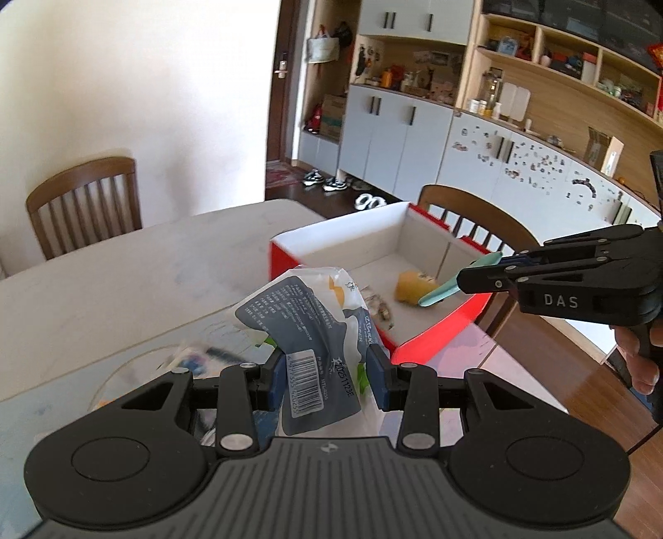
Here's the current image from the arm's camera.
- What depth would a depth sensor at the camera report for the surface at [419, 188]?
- around 2.11 m
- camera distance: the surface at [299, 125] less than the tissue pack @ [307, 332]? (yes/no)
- no
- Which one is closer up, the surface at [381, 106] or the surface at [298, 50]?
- the surface at [381, 106]
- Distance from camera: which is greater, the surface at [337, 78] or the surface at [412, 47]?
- the surface at [337, 78]
